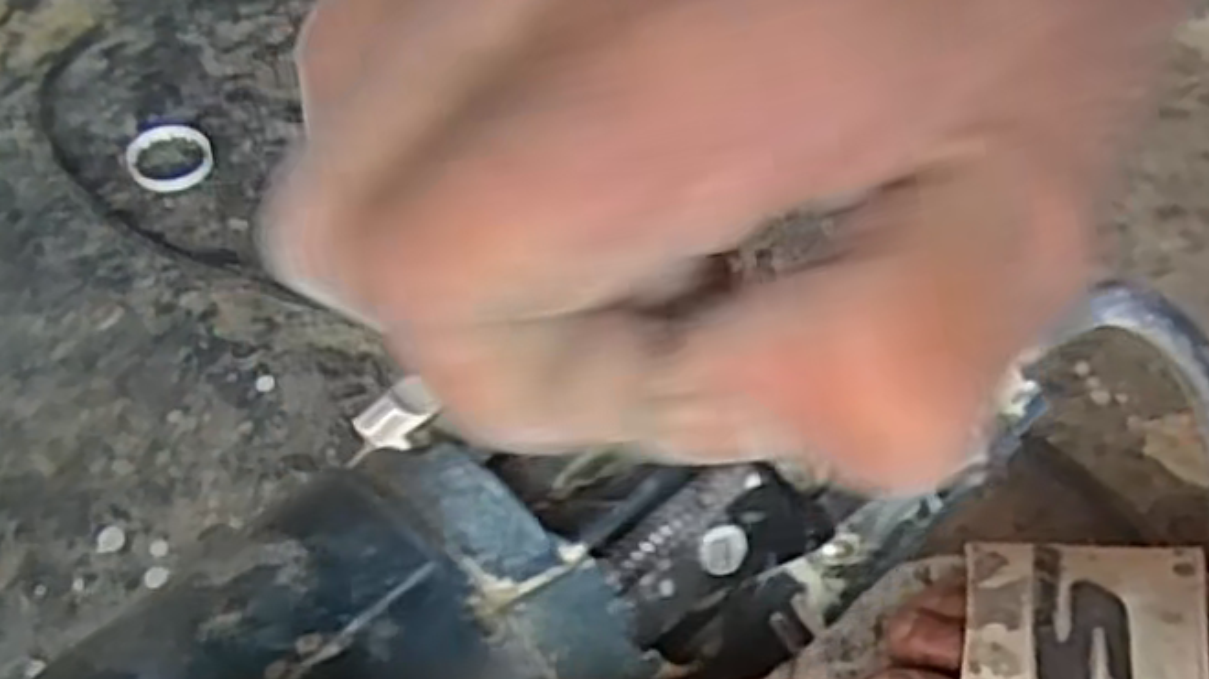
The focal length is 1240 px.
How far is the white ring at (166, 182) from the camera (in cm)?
63.2
